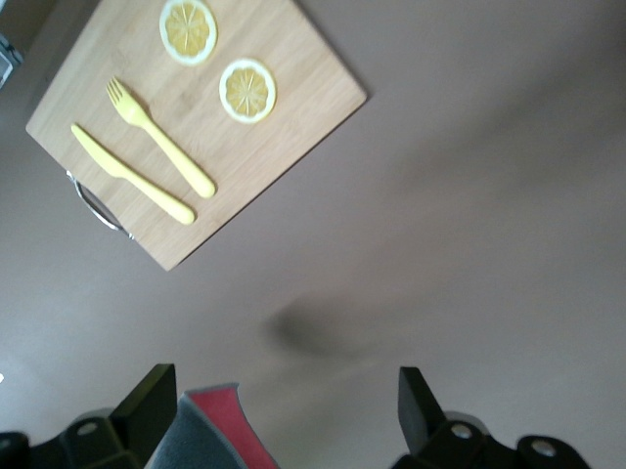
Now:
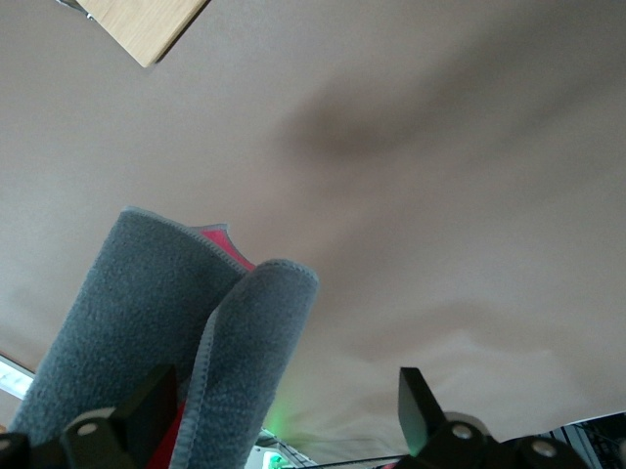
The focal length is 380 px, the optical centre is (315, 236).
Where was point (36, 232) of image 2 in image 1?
[72, 369]
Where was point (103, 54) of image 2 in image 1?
[138, 257]
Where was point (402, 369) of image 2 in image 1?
on the gripper
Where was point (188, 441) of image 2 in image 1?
moved
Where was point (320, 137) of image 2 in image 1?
[303, 327]
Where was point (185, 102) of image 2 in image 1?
[197, 293]
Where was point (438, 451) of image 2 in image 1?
on the gripper
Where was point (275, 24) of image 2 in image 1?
[266, 250]
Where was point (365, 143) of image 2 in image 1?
[341, 334]
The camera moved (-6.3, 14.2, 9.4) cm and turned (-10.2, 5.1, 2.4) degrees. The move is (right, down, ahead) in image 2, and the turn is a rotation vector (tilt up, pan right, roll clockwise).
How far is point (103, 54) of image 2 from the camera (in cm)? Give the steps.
Same point in image 1: (138, 257)
Lens distortion: small
Without the rotation = (138, 257) rotated by (10.2, -5.1, -2.4) degrees = (94, 197)
Disparity in y = 197 - 54 = 143 px
Pixels from centre = 197 - 236 = -39 px
Depth = (focal length * move down - pixels from centre * move ahead) / disparity = (380 * 14.2 - (-39) * 9.4) / 143 = (5396 - (-366.6)) / 143 = 5762.6 / 143 = 40.3 cm
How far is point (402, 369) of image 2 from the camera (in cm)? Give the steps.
Same point in image 1: it moves with the camera, so can't triangulate
Depth by eye ≈ 14.3 cm
